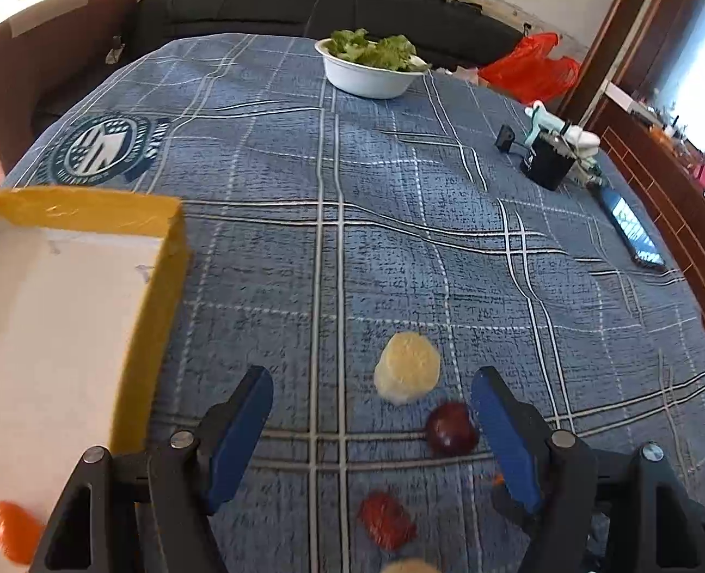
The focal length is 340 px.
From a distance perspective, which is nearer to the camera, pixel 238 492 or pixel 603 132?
pixel 238 492

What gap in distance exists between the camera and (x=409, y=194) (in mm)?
271

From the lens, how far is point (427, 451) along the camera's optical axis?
0.16 m

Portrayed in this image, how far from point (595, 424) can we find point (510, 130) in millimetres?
340

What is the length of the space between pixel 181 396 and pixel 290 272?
99 mm

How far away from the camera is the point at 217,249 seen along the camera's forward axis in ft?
0.67

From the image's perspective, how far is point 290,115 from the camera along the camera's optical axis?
0.30 m

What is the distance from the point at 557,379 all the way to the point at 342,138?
27.1 centimetres

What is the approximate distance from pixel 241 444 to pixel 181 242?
12.5 centimetres

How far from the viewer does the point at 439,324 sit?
0.675 feet

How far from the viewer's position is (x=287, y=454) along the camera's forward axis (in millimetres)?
145

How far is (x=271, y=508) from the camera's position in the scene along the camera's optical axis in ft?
0.42

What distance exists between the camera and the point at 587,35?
3.473 ft

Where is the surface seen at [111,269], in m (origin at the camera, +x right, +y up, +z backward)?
(-0.155, 0.010, -0.175)

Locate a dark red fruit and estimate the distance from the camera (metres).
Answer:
(452, 428), 0.147 metres

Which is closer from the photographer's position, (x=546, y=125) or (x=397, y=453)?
(x=397, y=453)

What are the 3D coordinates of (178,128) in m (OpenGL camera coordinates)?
(-0.168, 0.148, -0.261)
